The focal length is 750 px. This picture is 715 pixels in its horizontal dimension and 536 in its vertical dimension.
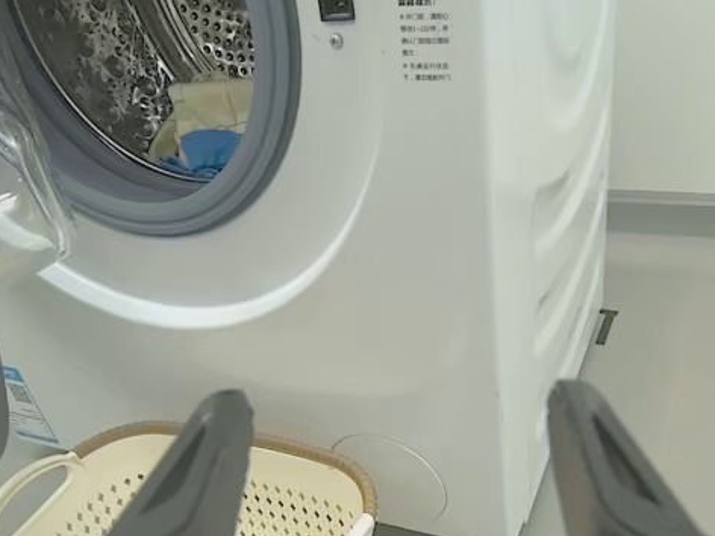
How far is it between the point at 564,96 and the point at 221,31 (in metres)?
0.39

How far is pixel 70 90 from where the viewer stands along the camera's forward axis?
66.4cm

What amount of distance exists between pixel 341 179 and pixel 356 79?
0.07 m

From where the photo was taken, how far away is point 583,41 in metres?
0.59

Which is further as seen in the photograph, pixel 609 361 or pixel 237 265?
pixel 609 361

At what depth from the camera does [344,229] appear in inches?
20.25

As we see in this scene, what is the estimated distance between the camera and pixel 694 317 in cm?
90.3

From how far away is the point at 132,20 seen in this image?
0.78 meters

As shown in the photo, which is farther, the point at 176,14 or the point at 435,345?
the point at 176,14

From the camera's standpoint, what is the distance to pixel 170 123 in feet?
2.36

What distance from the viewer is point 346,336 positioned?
549 mm

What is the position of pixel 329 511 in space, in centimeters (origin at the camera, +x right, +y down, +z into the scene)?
(-2.3, 19.5, 59.3)

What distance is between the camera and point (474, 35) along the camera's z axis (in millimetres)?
396

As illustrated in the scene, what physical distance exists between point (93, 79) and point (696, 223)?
2.825ft

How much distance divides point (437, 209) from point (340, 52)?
4.30 inches

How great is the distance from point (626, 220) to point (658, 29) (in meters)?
0.30

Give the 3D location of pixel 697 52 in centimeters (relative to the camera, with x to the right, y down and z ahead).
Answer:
(43.4, -27.6, 94.6)

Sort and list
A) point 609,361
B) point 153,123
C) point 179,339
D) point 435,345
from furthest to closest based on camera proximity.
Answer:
point 609,361
point 153,123
point 179,339
point 435,345

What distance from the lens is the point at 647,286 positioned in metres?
0.98

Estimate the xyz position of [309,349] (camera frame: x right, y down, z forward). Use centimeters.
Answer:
(-3.7, 6.2, 57.4)

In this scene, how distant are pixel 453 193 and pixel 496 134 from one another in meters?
0.04

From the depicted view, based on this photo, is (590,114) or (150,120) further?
(150,120)

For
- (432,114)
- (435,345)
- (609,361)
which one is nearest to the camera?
(432,114)
